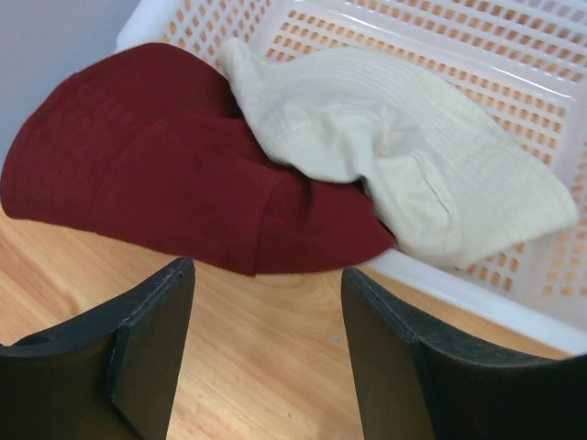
Q1. If the arms must not cross, with one working from the image's left and the other from its right, which object goes to the right arm, the beige hat located at column 355, row 116 or the red hat located at column 139, row 167?
A1. the beige hat

Q2. After rotating this photo by 360 degrees, is the red hat located at column 139, row 167 to the left or right of the beige hat located at column 355, row 116?
A2. left

